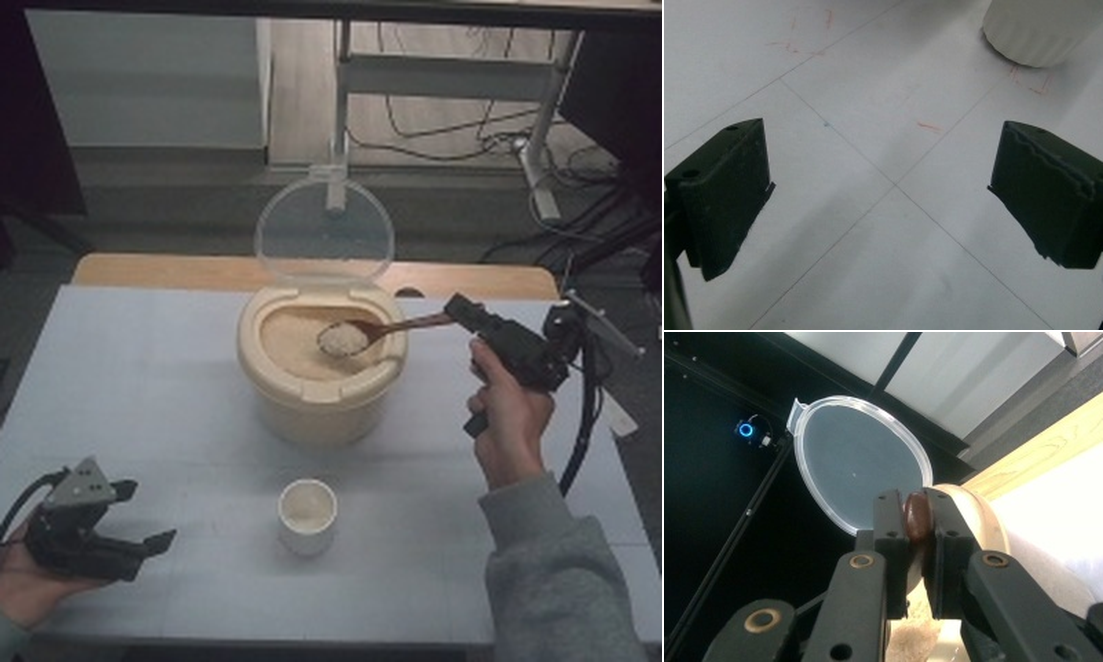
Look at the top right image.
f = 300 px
The cup seen at (1044, 26) is at a depth of 173 mm.
In this photo, of the spot at pixel (1022, 179) and the spot at pixel (947, 220), the one closer to the camera is the spot at pixel (1022, 179).
Between the spot at pixel (962, 223) and the spot at pixel (1044, 154), the object deeper in the scene is the spot at pixel (962, 223).
Measured from the camera, the spot at pixel (859, 246) is 135 mm away.
In the real scene, the cup seen at (1044, 26) and the spot at pixel (790, 181) are separated by 163 mm, point to point.
